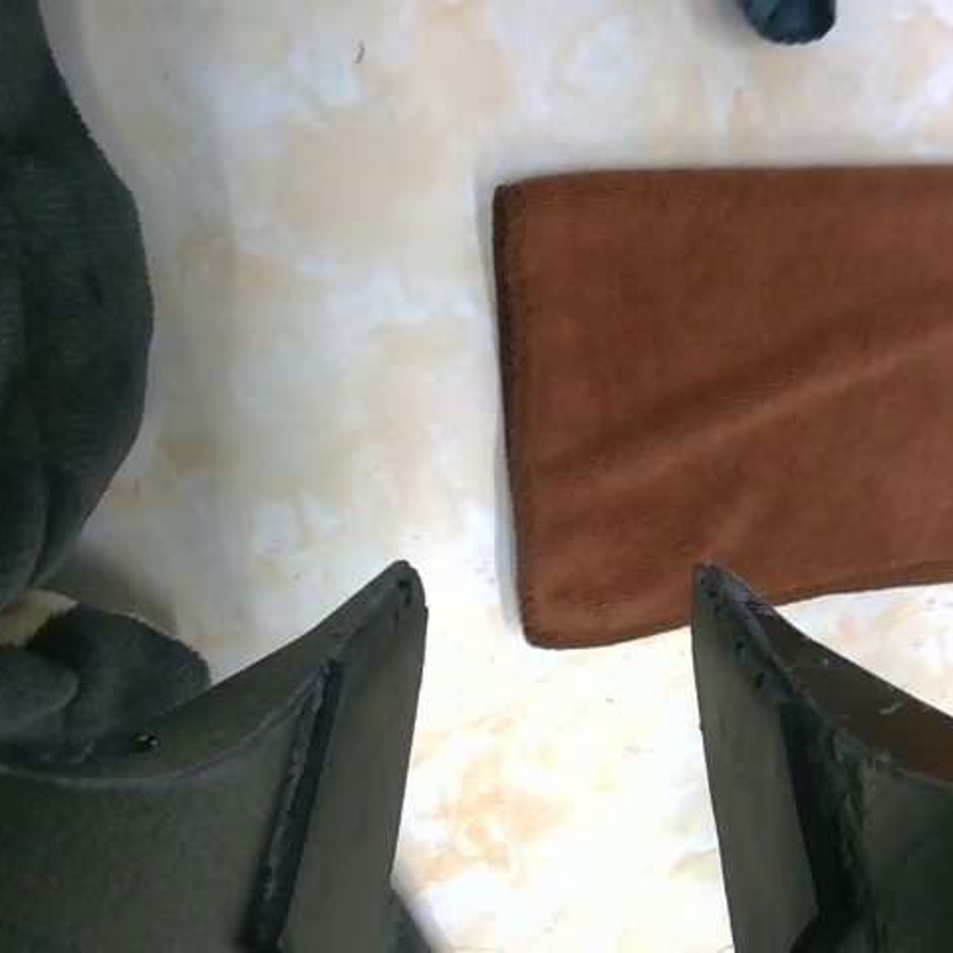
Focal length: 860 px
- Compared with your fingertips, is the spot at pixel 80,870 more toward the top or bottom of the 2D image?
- The spot at pixel 80,870 is closer to the bottom edge than the fingertips.
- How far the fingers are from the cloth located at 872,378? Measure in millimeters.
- 186 mm in a straight line.
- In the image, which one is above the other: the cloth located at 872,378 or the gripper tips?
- The cloth located at 872,378 appears above the gripper tips in the image.
